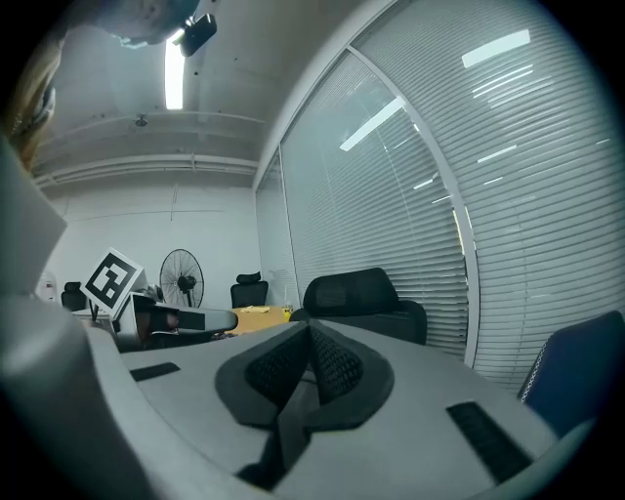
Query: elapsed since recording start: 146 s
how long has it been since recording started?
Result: It's been 146 s since recording started.
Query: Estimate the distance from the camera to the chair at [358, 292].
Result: Approx. 20.4 inches.
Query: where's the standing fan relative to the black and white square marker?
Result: The fan is to the right of the marker, further back near the white wall.
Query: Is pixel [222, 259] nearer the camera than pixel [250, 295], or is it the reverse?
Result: Pixel [250, 295].
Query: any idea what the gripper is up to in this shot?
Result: No clear task is visible; the gripper is just pointed across an office with nothing obvious in its jaws.
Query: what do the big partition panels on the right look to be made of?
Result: Glass, with slatted blinds
